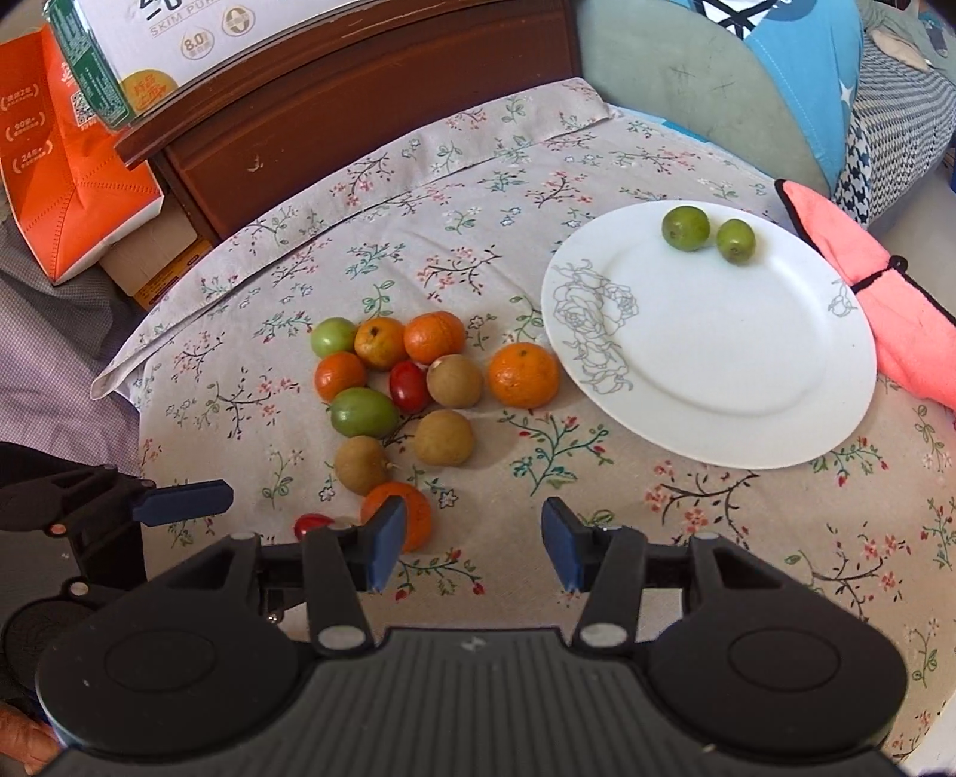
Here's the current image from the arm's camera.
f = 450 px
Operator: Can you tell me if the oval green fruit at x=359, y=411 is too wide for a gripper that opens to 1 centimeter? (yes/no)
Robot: Yes.
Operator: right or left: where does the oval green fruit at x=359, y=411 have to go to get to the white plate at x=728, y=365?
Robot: Right.
